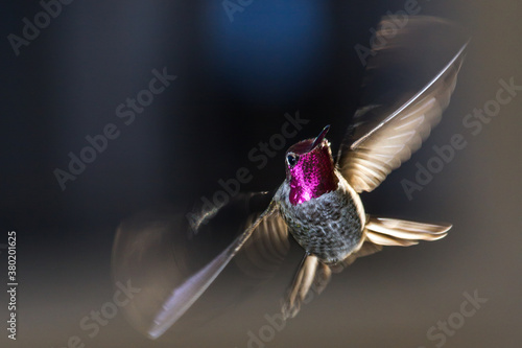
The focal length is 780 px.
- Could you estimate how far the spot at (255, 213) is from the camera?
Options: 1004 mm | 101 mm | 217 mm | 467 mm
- 217 mm
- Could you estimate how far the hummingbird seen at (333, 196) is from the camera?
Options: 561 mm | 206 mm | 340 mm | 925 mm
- 206 mm
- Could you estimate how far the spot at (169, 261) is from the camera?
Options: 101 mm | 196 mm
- 196 mm
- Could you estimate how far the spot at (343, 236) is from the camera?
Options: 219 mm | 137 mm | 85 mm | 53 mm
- 219 mm
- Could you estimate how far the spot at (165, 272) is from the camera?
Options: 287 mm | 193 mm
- 193 mm
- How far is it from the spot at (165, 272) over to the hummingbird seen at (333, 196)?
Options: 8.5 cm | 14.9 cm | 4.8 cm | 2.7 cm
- 4.8 cm
